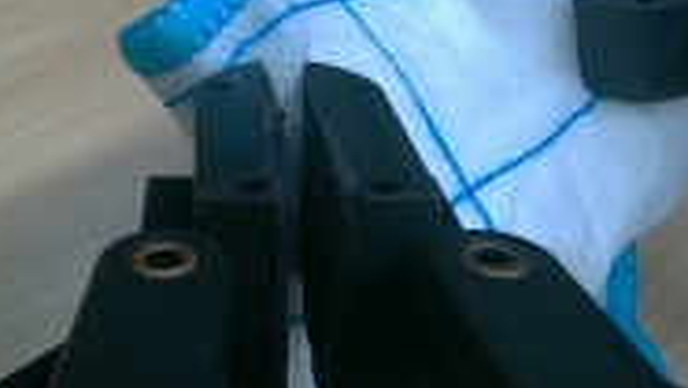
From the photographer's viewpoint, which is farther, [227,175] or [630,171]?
[630,171]

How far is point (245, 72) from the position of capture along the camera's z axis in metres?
0.10

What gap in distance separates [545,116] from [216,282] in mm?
90

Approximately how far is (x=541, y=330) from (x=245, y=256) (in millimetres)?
28

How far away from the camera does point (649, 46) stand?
0.14 m

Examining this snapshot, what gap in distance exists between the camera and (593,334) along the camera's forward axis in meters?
0.07

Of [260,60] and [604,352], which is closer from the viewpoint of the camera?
[604,352]

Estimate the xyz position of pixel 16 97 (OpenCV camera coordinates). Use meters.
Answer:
(-0.099, -0.029, 0.228)

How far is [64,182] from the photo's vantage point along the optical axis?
0.22 meters

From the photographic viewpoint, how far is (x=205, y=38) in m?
0.10

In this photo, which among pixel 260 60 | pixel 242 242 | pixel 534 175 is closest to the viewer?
pixel 242 242

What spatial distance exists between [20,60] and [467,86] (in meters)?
0.16

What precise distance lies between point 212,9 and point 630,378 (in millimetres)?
64

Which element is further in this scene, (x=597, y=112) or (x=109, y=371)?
(x=597, y=112)

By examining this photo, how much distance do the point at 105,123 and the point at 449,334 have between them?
0.608 ft

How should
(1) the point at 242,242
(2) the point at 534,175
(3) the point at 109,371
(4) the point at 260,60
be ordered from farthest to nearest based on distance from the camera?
(2) the point at 534,175
(4) the point at 260,60
(1) the point at 242,242
(3) the point at 109,371

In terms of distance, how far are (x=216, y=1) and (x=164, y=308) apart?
4.9 cm

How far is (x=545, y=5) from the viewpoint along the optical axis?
0.484 feet

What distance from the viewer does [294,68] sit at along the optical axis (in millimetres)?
110

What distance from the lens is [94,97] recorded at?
23.8 cm

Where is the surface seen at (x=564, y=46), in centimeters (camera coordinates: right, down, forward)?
(3.9, -2.7, 15.0)

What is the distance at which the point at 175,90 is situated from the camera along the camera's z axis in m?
0.10

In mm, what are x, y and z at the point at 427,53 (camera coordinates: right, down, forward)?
(13, -23, 132)
